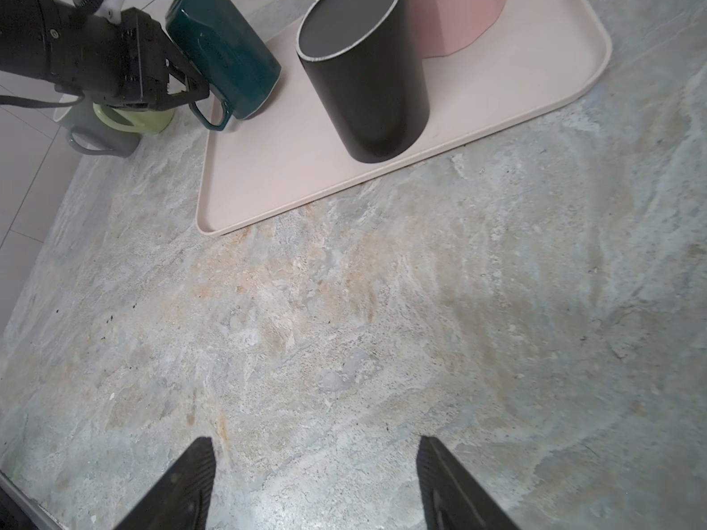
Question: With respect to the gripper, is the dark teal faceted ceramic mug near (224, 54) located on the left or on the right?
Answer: Left for the dark teal faceted ceramic mug near (224, 54).

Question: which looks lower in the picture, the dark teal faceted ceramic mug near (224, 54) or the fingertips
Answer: In the picture, the fingertips appear lower than the dark teal faceted ceramic mug near (224, 54).

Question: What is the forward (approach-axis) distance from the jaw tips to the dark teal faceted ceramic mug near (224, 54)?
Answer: The dark teal faceted ceramic mug near (224, 54): 34.5 cm.

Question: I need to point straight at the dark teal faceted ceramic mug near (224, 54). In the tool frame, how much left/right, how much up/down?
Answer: To center the dark teal faceted ceramic mug near (224, 54) on the tool axis, the gripper moves 10.6 cm left and 14.8 cm up.

